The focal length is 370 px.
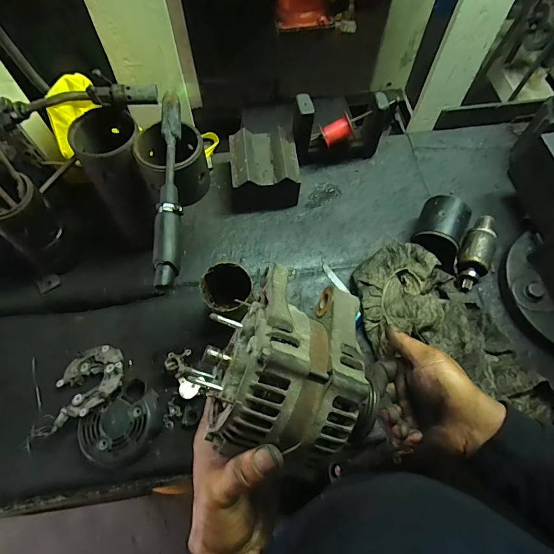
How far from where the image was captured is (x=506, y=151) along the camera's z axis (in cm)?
78.5

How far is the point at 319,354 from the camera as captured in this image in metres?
0.27

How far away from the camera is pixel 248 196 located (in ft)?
2.34

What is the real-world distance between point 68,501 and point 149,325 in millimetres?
274

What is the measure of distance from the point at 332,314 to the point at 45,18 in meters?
2.15

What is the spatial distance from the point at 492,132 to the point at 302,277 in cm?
55.4

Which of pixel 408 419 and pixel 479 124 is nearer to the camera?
pixel 408 419

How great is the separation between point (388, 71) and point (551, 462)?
1.12m

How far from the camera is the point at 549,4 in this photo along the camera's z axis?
810mm

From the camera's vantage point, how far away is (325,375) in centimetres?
25.5

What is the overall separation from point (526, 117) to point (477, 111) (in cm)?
9.8

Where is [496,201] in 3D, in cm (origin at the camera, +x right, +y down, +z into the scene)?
(43.1, -14.8, 73.1)

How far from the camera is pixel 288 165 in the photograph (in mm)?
651

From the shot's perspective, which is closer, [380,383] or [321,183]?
[380,383]

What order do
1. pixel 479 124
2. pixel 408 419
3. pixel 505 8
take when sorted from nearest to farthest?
1. pixel 408 419
2. pixel 505 8
3. pixel 479 124

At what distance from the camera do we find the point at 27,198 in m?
0.52

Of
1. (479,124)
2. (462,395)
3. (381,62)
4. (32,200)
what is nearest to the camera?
(462,395)

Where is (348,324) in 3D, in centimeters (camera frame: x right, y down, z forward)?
(5.6, 3.7, 29.2)

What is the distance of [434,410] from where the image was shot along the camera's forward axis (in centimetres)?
36.0

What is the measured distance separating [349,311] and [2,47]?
592 mm

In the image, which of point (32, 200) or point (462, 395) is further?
point (32, 200)

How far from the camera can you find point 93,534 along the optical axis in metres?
1.23

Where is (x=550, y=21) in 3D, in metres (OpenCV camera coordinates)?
(0.599, -0.561, 0.817)
